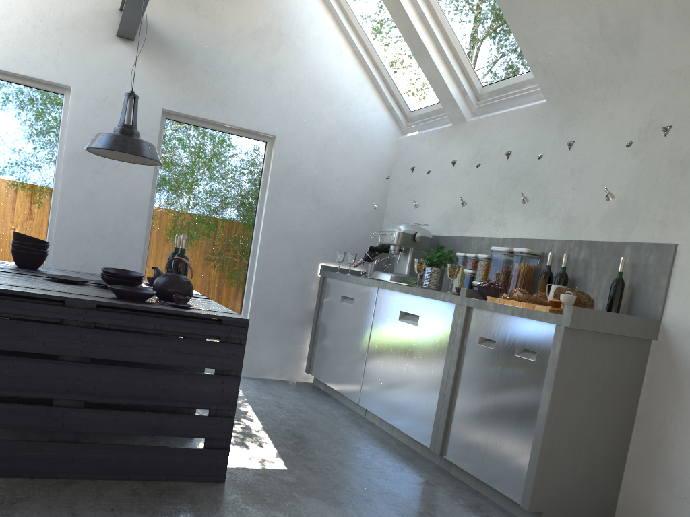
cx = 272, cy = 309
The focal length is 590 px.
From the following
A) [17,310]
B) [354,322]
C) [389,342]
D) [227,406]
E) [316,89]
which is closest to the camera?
[17,310]

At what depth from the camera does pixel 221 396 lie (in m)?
2.75

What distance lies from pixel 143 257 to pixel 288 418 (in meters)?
1.84

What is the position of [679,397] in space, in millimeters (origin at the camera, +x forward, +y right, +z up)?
(2762, 1905, -416)

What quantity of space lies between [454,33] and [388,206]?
1619mm

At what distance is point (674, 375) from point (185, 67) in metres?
3.94

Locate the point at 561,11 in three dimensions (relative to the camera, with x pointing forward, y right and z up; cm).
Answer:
(325, 161, 164)

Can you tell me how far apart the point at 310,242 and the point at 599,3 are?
2.80 meters

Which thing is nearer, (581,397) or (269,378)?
(581,397)

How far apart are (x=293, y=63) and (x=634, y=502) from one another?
4.03 metres

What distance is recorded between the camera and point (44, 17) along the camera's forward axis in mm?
4362

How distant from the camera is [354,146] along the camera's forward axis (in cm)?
531

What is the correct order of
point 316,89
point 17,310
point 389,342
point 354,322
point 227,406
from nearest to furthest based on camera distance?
point 17,310 < point 227,406 < point 389,342 < point 354,322 < point 316,89

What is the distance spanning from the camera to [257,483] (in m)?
2.87

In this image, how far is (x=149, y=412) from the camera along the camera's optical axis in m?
2.65

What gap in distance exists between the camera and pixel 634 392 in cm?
293

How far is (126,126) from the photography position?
3279mm

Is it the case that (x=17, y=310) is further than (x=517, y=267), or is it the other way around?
(x=517, y=267)

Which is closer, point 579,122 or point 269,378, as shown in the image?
point 579,122

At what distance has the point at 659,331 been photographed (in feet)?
9.48

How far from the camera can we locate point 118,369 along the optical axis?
8.44 ft

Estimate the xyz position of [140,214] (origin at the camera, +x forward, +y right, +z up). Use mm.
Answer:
(4777, -1059, 765)

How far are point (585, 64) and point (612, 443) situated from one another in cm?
211
